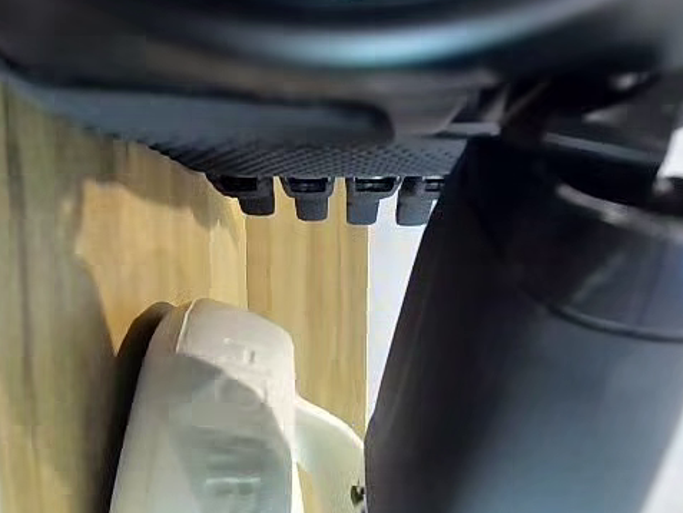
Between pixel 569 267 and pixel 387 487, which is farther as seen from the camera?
pixel 387 487

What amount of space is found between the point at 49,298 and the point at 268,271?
0.164 m

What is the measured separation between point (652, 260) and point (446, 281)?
0.022 meters

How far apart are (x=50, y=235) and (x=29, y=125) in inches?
0.67

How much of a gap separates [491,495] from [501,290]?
2.7 centimetres

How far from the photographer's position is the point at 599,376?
0.046 m

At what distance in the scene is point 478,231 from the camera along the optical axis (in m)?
0.051

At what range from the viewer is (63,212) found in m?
0.072

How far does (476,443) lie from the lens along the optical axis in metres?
0.052

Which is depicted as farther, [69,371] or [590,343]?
[69,371]

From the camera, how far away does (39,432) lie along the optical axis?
67 millimetres

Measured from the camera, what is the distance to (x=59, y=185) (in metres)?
0.071

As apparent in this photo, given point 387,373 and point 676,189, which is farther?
point 387,373

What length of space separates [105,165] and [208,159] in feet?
0.068

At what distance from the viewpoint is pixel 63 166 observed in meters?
0.072

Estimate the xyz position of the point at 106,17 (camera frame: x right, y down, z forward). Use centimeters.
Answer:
(-2.4, -2.4, 4.4)

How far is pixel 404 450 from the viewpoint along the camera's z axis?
0.199 ft

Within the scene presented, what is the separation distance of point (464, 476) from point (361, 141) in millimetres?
47

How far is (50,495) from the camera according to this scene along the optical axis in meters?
0.069

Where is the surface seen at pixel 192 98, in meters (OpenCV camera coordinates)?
(-0.017, -0.018, 0.050)

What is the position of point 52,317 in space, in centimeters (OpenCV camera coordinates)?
(-4.7, 1.0, 7.0)
